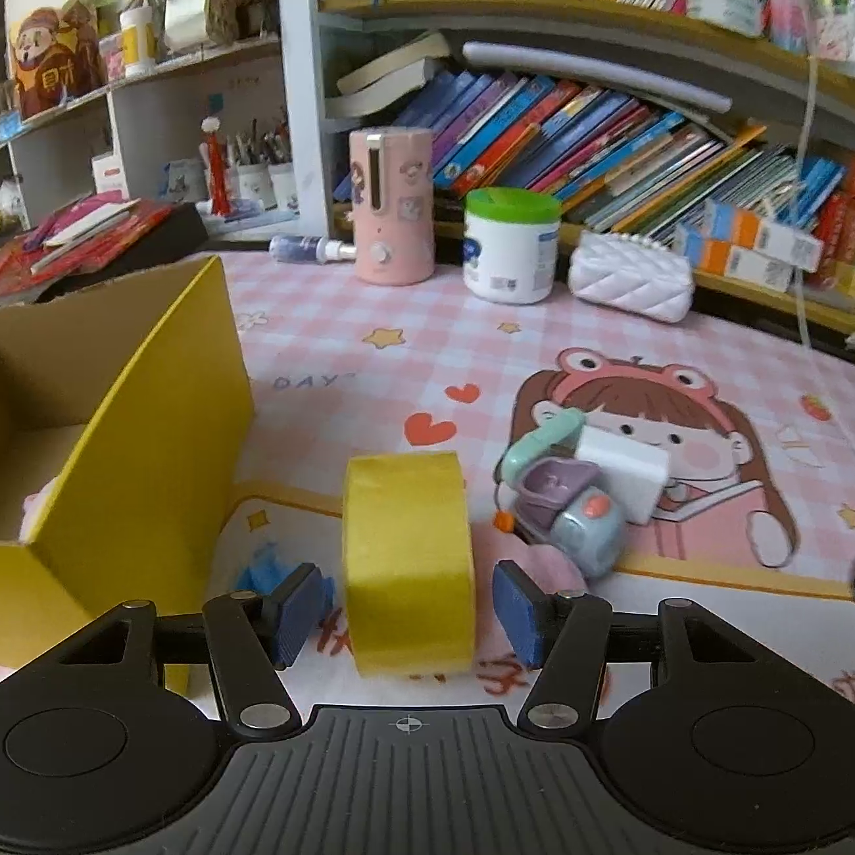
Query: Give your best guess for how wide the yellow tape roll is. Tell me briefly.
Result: roughly 4.2 centimeters
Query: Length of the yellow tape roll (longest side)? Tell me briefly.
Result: 8.2 centimeters.
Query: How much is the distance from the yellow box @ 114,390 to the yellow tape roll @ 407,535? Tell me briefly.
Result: About 12.2 centimeters.
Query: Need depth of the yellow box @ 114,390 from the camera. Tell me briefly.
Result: I'd estimate 16.0 centimeters.
